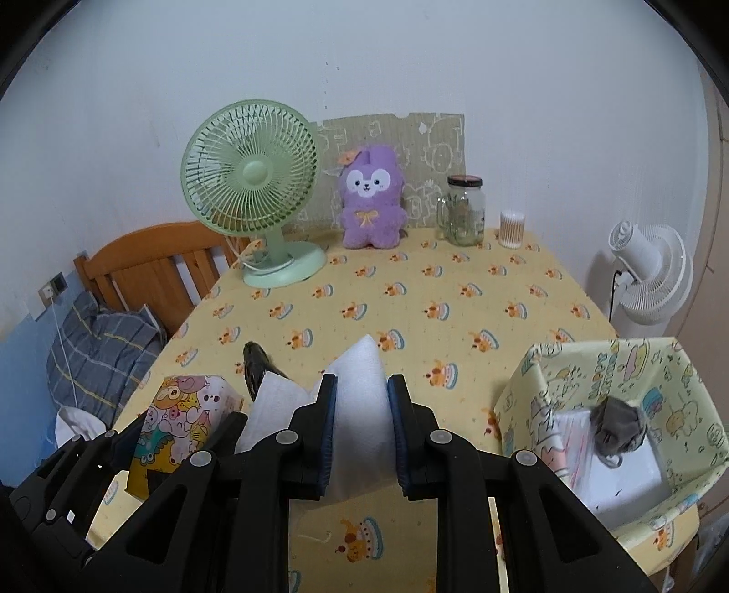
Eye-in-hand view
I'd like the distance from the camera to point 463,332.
34.1 centimeters.
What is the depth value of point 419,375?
29.6 centimeters.
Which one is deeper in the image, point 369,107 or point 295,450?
Point 369,107.
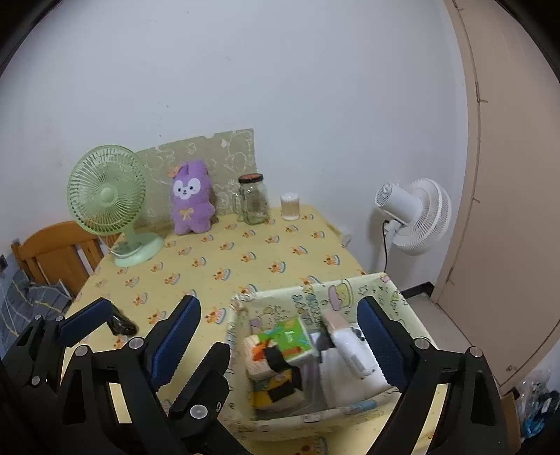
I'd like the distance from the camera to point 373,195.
79.5 centimeters.
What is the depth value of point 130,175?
39.7 centimeters.
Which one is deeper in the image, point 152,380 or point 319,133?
Point 319,133.
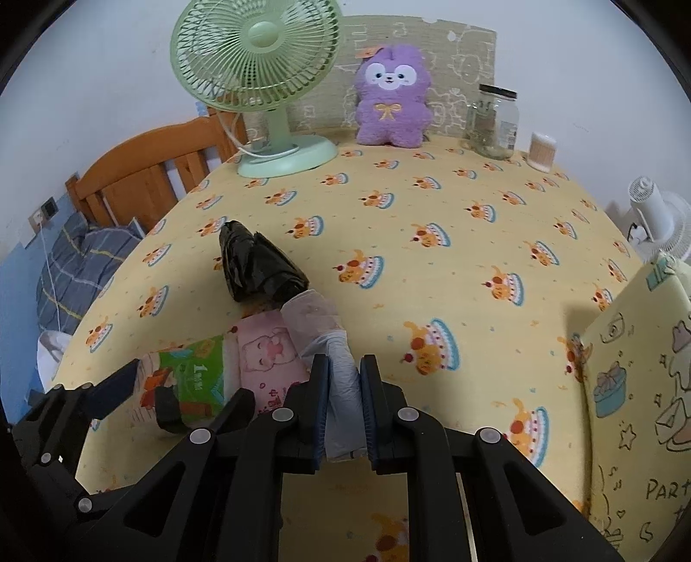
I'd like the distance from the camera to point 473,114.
35.5 centimeters.
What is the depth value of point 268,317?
16.1 centimeters.
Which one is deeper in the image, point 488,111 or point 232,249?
Point 488,111.
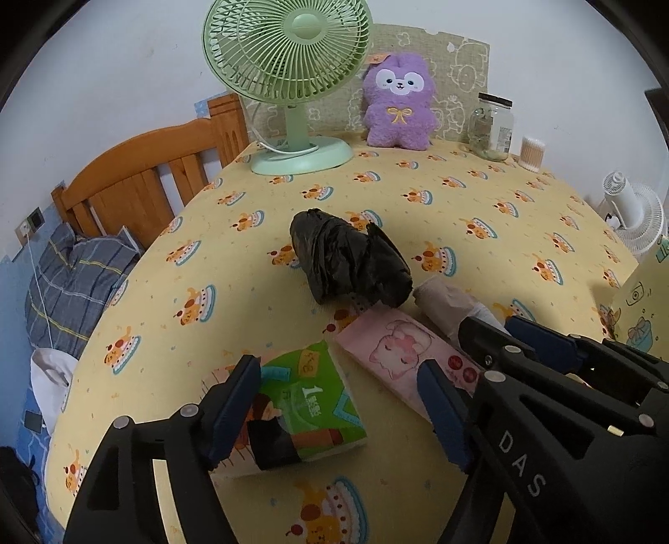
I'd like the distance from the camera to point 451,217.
23.9 centimeters.
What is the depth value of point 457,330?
13.3 centimeters.
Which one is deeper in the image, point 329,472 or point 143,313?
Point 143,313.
